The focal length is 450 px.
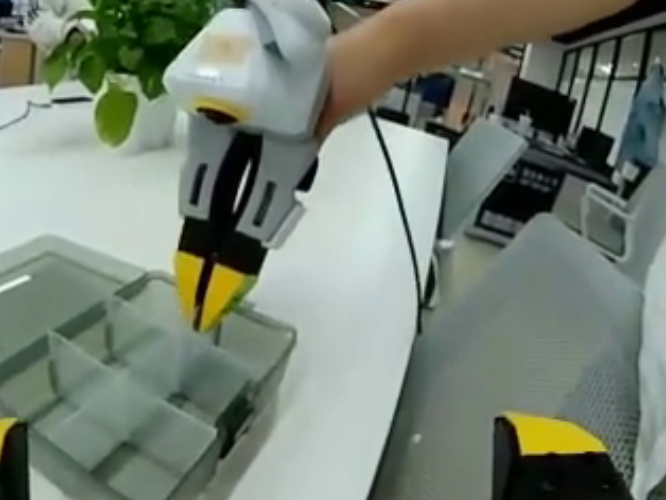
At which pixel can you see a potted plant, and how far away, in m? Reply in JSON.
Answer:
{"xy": [124, 49], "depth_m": 0.588}

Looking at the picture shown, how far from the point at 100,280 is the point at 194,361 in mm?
115

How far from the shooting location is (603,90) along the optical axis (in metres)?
4.597

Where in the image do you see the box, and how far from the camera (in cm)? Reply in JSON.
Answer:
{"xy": [24, 361], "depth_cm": 19.9}

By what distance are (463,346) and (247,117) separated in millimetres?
236

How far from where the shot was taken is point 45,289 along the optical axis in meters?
0.280

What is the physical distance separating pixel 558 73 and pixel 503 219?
3.931m

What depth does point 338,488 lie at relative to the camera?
0.780 feet

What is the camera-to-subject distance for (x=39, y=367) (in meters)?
0.209

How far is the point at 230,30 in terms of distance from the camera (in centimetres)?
19.0

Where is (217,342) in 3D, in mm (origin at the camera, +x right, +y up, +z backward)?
(-81, -66, -306)

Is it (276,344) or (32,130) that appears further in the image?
(32,130)

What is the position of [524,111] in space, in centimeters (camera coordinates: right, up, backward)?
(155.1, 105.5, -318.8)

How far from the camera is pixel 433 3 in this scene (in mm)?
254

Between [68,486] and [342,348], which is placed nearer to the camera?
[68,486]

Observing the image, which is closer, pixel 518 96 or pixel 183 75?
pixel 183 75

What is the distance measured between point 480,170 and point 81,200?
109.6 cm

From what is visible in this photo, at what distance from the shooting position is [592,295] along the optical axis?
0.805 feet

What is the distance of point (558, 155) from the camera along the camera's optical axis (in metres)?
2.795
